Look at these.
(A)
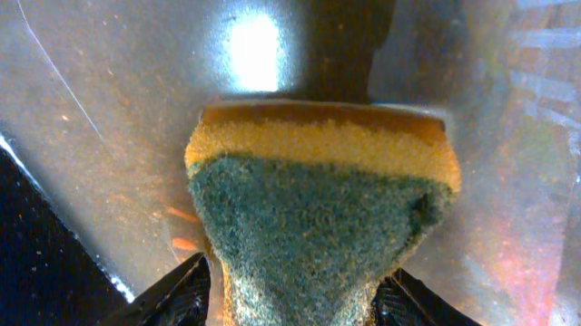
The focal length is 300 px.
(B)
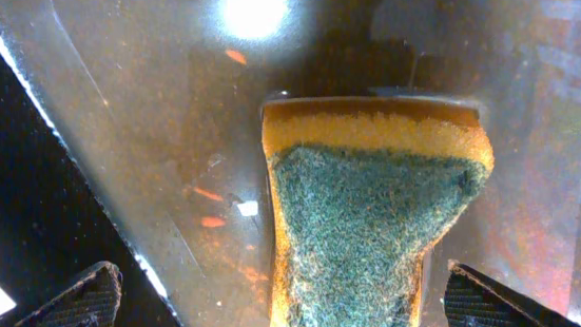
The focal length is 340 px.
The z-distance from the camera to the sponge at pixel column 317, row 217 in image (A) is 62 mm.
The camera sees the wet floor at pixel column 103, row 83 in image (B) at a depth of 97 mm.
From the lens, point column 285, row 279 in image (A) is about 69 mm away.
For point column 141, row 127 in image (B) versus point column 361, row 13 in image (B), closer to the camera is point column 361, row 13 in image (B).
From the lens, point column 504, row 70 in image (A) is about 63 mm away.
